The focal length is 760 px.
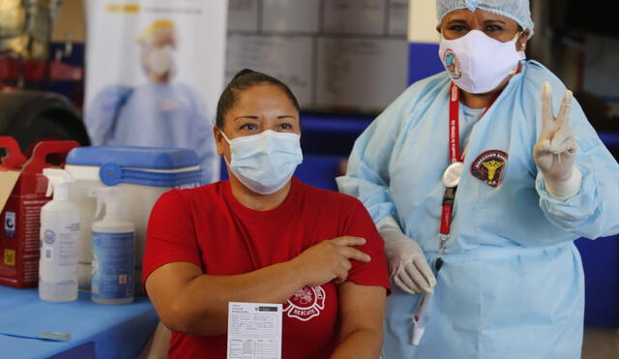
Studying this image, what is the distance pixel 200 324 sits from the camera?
57.5 inches

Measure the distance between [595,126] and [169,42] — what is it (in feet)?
8.37

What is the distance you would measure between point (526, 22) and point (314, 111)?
3.03 m

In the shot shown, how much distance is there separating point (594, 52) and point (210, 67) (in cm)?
232

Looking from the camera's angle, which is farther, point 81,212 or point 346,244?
point 81,212

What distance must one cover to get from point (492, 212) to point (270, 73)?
128 inches

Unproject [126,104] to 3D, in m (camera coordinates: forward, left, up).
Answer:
(4.35, 1.05, 0.43)

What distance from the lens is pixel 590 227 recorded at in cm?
162

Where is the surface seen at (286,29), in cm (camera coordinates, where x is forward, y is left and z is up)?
(480, 14, 95)

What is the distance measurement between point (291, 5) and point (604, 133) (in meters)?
2.04

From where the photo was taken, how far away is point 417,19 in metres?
4.40

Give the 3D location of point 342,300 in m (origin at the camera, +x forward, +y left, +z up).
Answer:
(1.58, -0.07, -0.25)

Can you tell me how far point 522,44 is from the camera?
186 cm

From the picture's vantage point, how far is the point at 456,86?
1.88 meters

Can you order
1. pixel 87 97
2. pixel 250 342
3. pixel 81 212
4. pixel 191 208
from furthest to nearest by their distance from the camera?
pixel 87 97 → pixel 81 212 → pixel 191 208 → pixel 250 342

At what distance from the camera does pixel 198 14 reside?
4301 mm

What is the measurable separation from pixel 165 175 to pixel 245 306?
617 millimetres

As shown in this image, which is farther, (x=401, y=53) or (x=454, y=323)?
(x=401, y=53)

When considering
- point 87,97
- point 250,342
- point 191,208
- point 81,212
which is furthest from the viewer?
point 87,97

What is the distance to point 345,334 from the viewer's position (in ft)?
5.08

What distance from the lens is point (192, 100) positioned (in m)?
4.31

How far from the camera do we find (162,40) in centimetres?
435
